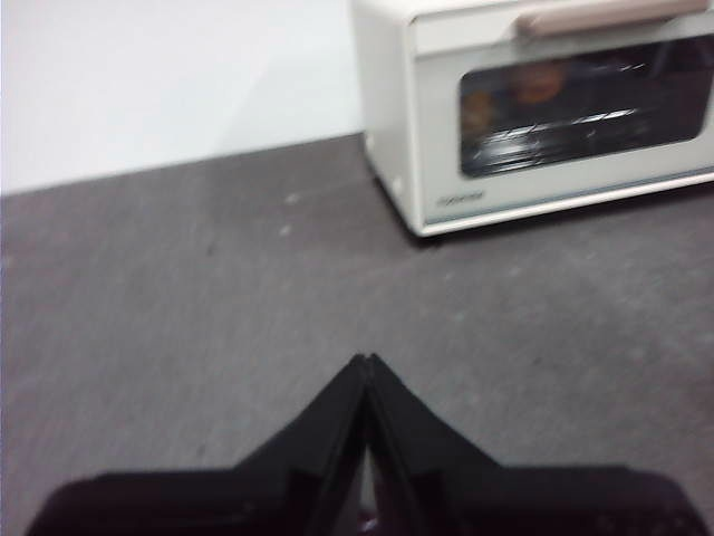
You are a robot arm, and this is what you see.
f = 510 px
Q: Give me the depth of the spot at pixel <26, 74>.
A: 61.7 centimetres.
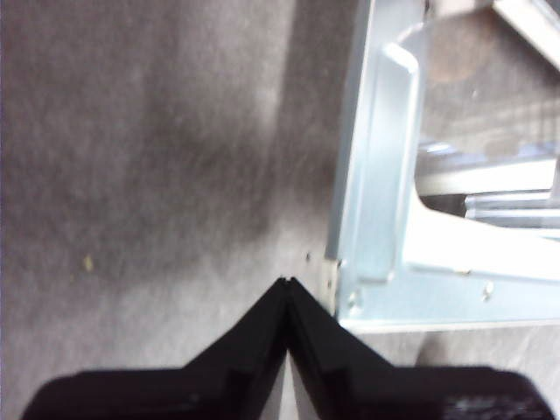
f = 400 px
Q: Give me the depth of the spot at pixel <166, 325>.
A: 13.9 centimetres.
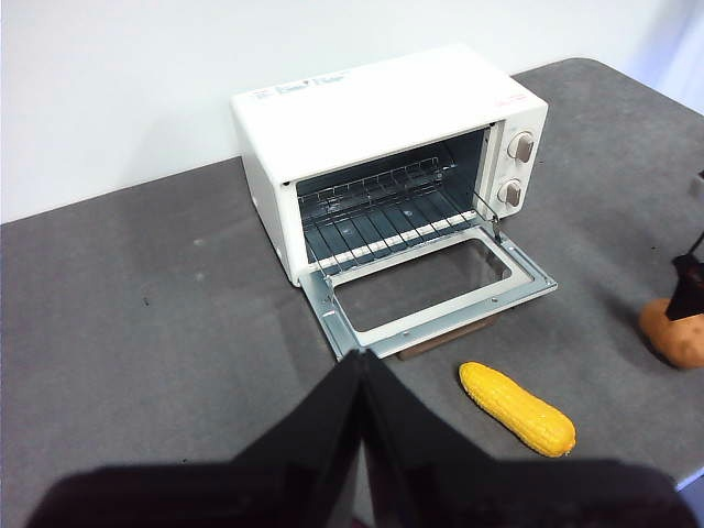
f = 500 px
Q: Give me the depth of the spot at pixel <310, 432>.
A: 8.7 centimetres.
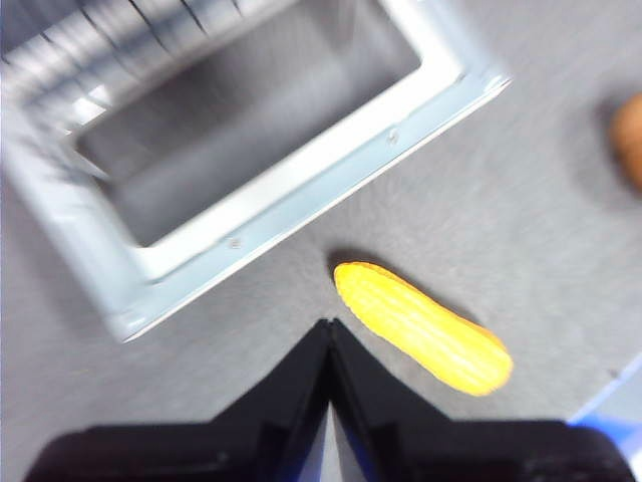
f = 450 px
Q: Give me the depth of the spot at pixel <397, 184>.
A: 34.7 centimetres.
